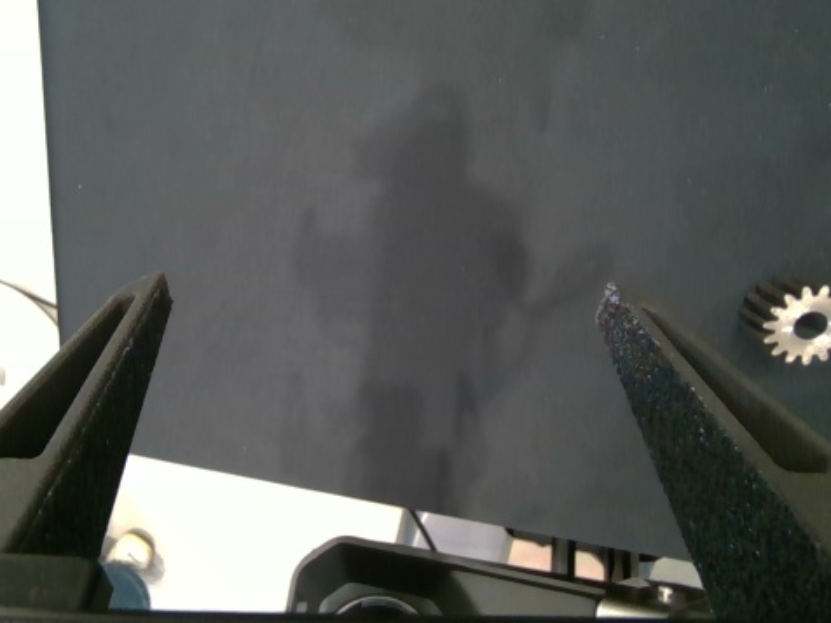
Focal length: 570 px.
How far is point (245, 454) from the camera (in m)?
0.393
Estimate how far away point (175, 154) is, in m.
0.332
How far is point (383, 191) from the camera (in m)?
0.321
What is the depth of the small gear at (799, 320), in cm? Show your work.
True span ~ 4.1 cm
Opposite edges: (793, 362), (805, 285)
Span in the image = sqrt((805 - 793)**2 + (362 - 285)**2) = 78 px
Distance = focal length * true span / span in the image = 570 * 4.1 / 78 = 30.0 cm
